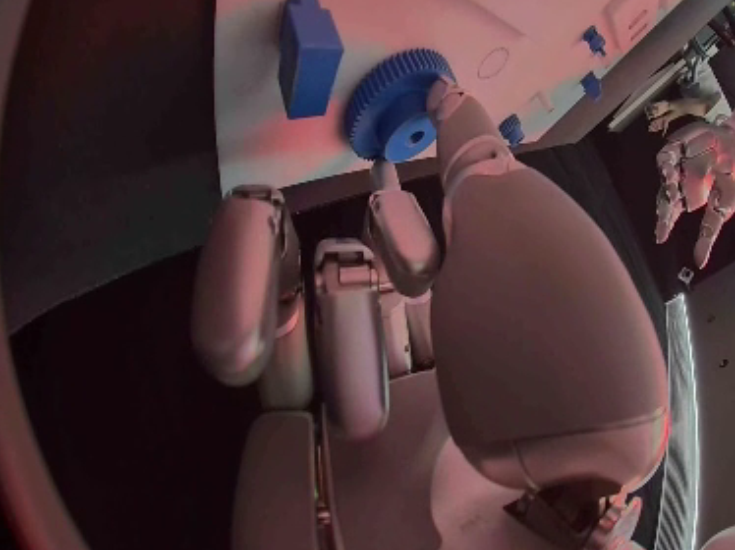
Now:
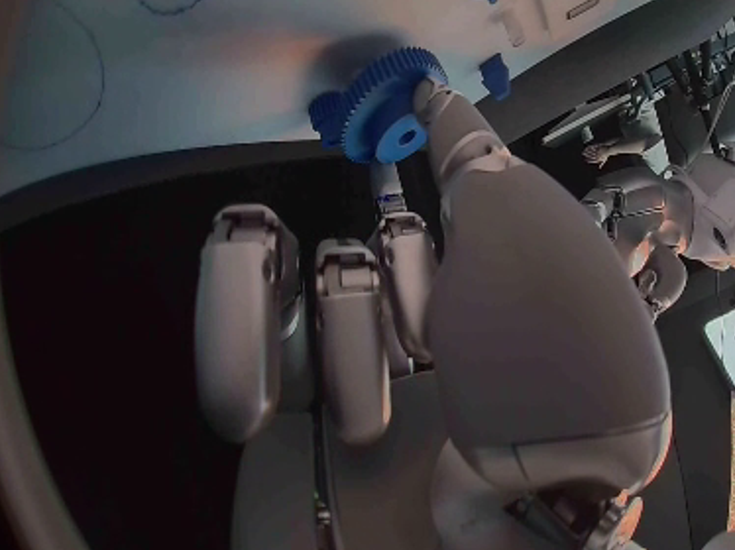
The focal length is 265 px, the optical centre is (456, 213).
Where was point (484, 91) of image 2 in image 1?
[580, 95]
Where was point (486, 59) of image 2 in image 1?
[584, 76]
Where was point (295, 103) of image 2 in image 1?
[495, 121]
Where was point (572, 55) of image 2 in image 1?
[632, 54]
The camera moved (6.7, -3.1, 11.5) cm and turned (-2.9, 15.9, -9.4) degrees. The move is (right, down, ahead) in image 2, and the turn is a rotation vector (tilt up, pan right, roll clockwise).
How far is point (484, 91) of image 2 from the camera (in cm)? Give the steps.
Same point in image 1: (580, 95)
Lens distortion: too large to triangulate
Estimated depth ~ 23.7 cm
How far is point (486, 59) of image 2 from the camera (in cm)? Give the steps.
Same point in image 1: (584, 76)
Lens distortion: too large to triangulate
Estimated depth ~ 18.3 cm
